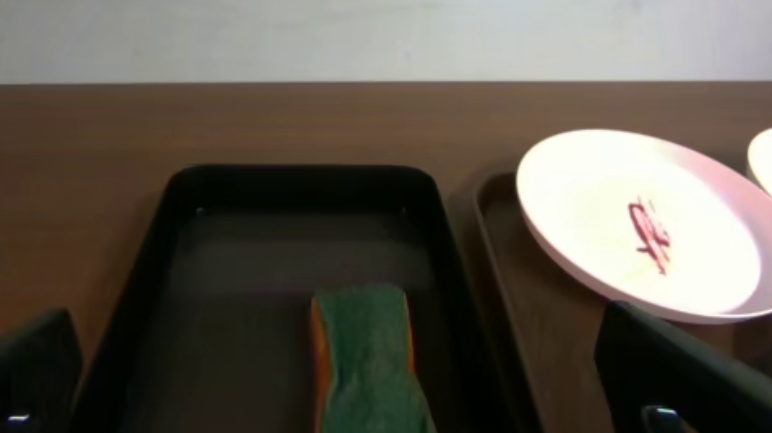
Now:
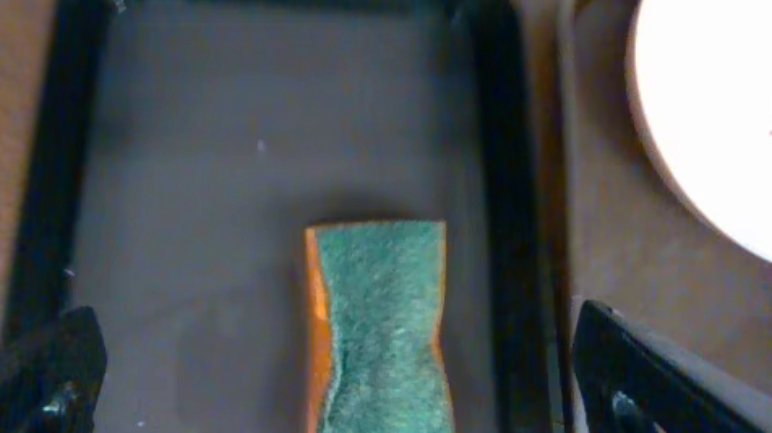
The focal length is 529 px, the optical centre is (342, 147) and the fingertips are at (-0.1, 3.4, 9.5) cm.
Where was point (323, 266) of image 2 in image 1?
[322, 311]
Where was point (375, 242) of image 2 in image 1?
[357, 295]
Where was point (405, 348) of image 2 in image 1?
[383, 356]
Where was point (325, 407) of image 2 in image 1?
[326, 397]
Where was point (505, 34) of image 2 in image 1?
[428, 195]
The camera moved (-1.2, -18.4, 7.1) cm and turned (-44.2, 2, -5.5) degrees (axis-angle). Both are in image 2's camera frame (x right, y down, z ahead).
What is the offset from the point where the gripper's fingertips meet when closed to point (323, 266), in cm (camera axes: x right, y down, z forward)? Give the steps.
In image 1: (322, 311)
Lens distortion: small
Without the rotation = (322, 311) rotated by (44.2, -2, 5.5) degrees = (305, -126)
Disparity in y = -126 - 266 = -392 px
Pixels from centre = -126 - 147 = -273 px
Depth = (focal length * move down - pixels from centre * move ahead) / disparity = (529 * (-18.4) - (-273) * 7.1) / (-392) = (-9733.6 - (-1938.3)) / (-392) = -7795.3 / (-392) = 19.9 cm
Right of the camera = (x - centre x) * depth / focal length = (323 - 342) * 19.9 / 529 = -0.7 cm
Down from the camera = (y - centre y) * depth / focal length = (266 - 147) * 19.9 / 529 = 4.5 cm
Offset = (right, down, depth) - fingertips = (-0.7, 4.5, 19.9) - (-0.1, 3.4, 9.5) = (-0.6, 1.1, 10.4) cm
Between the fingers? no
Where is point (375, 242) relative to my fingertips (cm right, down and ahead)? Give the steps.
In image 1: (357, 295)
Lens distortion: small
Without the rotation = (357, 295) rotated by (44.2, -2, 5.5) degrees = (344, -140)
Disparity in y = -140 - 242 = -382 px
Pixels from centre = -140 - 147 = -287 px
Depth = (focal length * move down - pixels from centre * move ahead) / disparity = (529 * (-18.4) - (-287) * 7.1) / (-382) = (-9733.6 - (-2037.7)) / (-382) = -7695.9 / (-382) = 20.1 cm
Right of the camera = (x - centre x) * depth / focal length = (375 - 342) * 20.1 / 529 = 1.3 cm
Down from the camera = (y - centre y) * depth / focal length = (242 - 147) * 20.1 / 529 = 3.6 cm
Offset = (right, down, depth) - fingertips = (1.3, 3.6, 20.1) - (-0.1, 3.4, 9.5) = (1.4, 0.2, 10.6) cm
Between the fingers? no
